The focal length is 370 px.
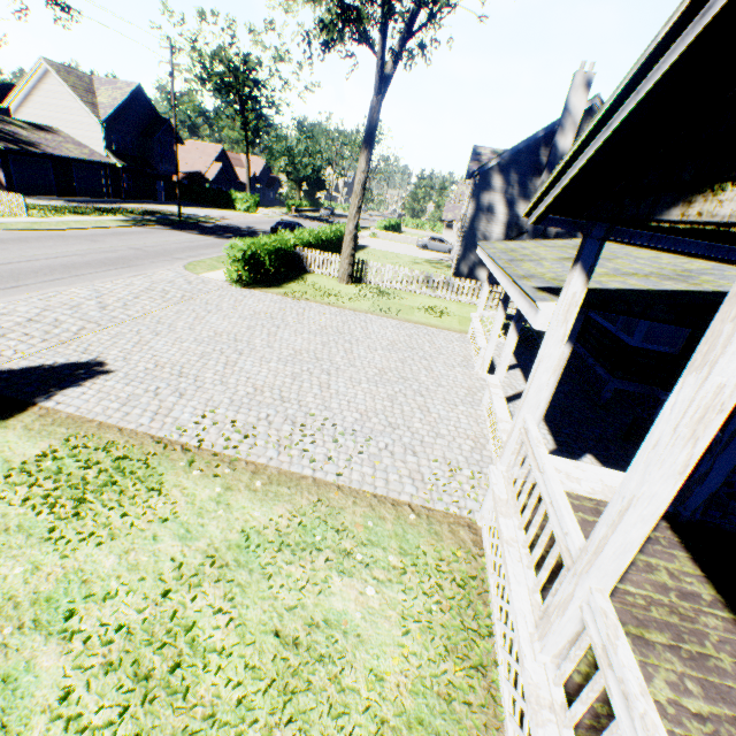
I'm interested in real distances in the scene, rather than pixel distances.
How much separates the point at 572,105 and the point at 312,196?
63.4 m

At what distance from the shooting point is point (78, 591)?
13.2 feet

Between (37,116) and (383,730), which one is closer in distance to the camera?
(383,730)

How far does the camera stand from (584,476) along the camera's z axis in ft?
18.1

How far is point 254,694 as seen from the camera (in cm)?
344

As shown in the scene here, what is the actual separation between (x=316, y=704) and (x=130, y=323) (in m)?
10.7

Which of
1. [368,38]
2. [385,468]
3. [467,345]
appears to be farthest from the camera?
[368,38]

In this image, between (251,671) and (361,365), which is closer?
(251,671)

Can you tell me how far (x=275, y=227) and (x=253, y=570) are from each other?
28460 millimetres

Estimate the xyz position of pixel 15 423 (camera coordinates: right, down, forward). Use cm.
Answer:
(-596, 94, 622)

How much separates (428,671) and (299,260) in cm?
2037

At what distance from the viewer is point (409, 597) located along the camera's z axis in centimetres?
455

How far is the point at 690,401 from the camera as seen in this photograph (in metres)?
2.07

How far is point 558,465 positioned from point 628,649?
3.66 m

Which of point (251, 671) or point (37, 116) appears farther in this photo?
point (37, 116)

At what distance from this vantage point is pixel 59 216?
79.5 feet

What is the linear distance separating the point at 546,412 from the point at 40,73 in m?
52.8

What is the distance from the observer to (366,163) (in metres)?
17.4

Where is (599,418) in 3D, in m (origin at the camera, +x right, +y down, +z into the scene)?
(6.23, 1.35, 9.90)

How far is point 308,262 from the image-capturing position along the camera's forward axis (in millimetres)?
20516

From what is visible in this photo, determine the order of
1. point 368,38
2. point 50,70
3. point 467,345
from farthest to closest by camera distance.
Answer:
1. point 50,70
2. point 368,38
3. point 467,345

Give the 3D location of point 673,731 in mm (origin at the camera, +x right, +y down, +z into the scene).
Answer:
(2371, 2826, 2857)

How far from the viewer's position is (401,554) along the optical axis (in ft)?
16.7
